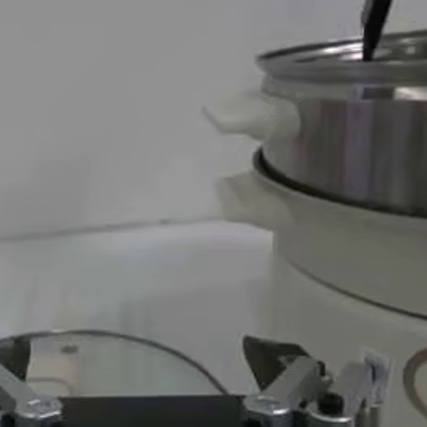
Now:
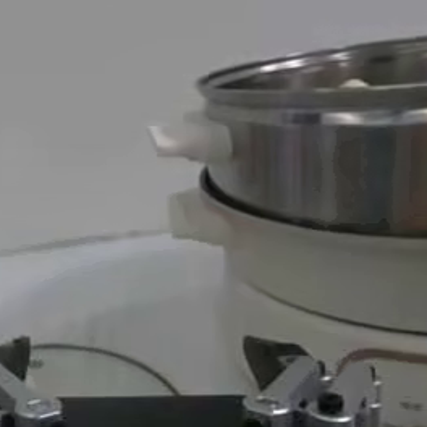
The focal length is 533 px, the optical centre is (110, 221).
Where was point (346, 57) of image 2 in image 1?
[415, 42]
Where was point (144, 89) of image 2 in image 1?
[183, 71]
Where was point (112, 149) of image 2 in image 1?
[147, 133]
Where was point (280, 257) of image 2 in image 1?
[346, 245]
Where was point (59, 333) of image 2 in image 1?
[92, 320]
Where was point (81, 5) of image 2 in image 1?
out of view
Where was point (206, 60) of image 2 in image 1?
[249, 43]
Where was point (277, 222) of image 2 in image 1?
[346, 205]
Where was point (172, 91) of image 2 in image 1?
[212, 74]
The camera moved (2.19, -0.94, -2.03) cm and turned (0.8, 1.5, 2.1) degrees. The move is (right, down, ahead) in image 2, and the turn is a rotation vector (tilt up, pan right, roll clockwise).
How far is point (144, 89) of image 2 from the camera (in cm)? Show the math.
Same point in image 1: (183, 71)
Lens distortion: small
Corrected for the turn = (183, 71) rotated by (-0.8, -1.5, -2.1) degrees = (163, 77)
Parallax in x = 163 - 144 = 19 px
Pixels from centre = 163 - 110 = 53 px
Depth = (focal length × move right - pixels from centre × move ahead) / parallax = (533 × 2.19 - 53 × (-2.03)) / 19 = (1167.27 - (-107.59)) / 19 = 1274.86 / 19 = 67.1 cm
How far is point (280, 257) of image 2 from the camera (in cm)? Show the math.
Same point in image 1: (346, 245)
Lens distortion: small
Corrected for the turn = (346, 245) rotated by (-0.8, -1.5, -2.1) degrees = (330, 244)
Parallax in x = 330 - 280 = 50 px
Pixels from centre = 330 - 110 = 220 px
Depth = (focal length × move right - pixels from centre × move ahead) / parallax = (533 × 2.19 - 220 × (-2.03)) / 50 = (1167.27 - (-446.6)) / 50 = 1613.87 / 50 = 32.3 cm
